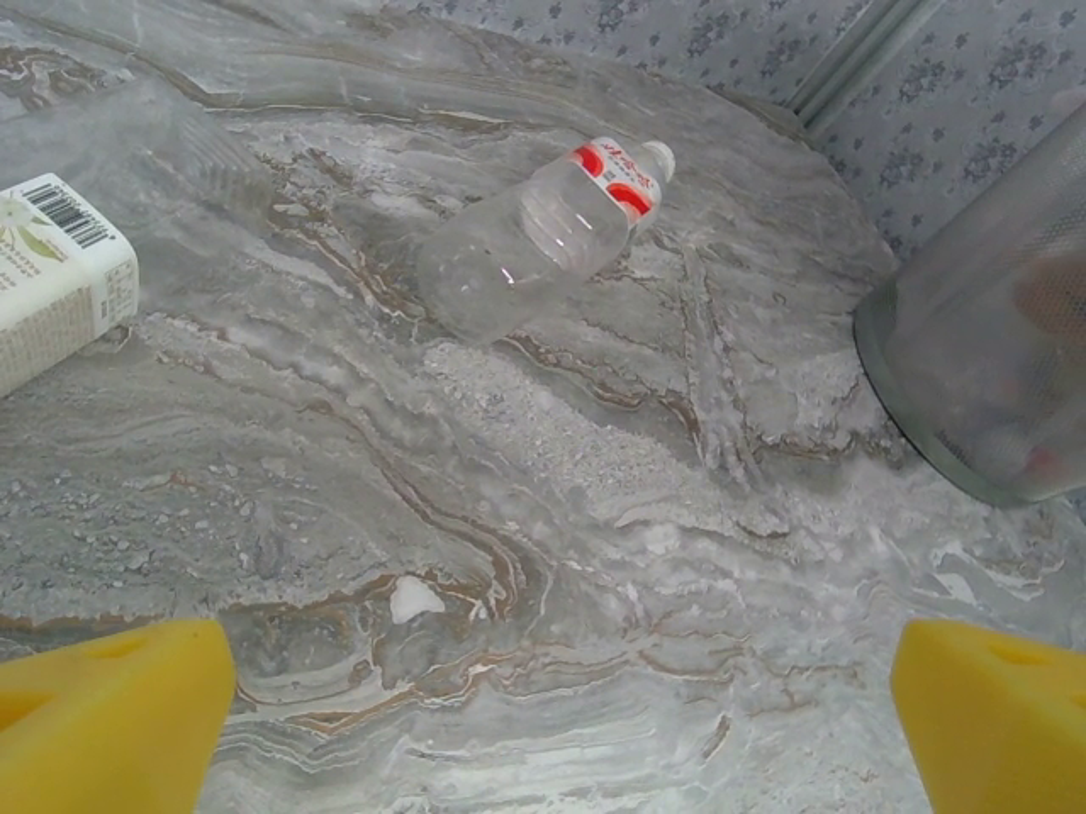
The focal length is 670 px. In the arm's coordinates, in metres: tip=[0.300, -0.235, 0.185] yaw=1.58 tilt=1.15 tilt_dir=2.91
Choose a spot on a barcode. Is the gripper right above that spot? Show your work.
Barcode: pixel (51, 199)
Spot straight below the gripper: (317, 795)
Gap right in the image ≈ -0.133 m
Gap up in the image ≈ 0.158 m
Image right, in the arm's axes = (cos(yaw), sin(yaw)) = (cos(1.58), sin(1.58)) = (-0.009, 1.000)
Image up, in the arm's axes = (-sin(yaw), cos(yaw)) = (-1.000, -0.009)
Move = gap right * image right + gap up * image up = -0.133 * (-0.009, 1.000) + 0.158 * (-1.000, -0.009) = (-0.157, -0.134) m
Target = tip + move = (0.300, -0.235) + (-0.157, -0.134) = (0.143, -0.369) m
Length of the move = sqrt((-0.157)^2 + (-0.134)^2) = 0.206 m
Lined up (within 0.02 m)? 0.206 >= 0.02, so no
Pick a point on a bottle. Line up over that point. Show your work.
Bottle: pixel (511, 255)
Spot straight below the gripper: (317, 795)
Gap right in the image ≈ 0.029 m
Gap up in the image ≈ 0.208 m
Image right, in the arm's axes = (cos(yaw), sin(yaw)) = (cos(1.58), sin(1.58)) = (-0.009, 1.000)
Image up, in the arm's axes = (-sin(yaw), cos(yaw)) = (-1.000, -0.009)
Move = gap right * image right + gap up * image up = 0.029 * (-0.009, 1.000) + 0.208 * (-1.000, -0.009) = (-0.208, 0.027) m
Target = tip + move = (0.300, -0.235) + (-0.208, 0.027) = (0.092, -0.208) m
Length of the move = sqrt((-0.208)^2 + 0.027^2) = 0.210 m
Lined up to begin with (within 0.02 m)? 0.210 >= 0.02, so no
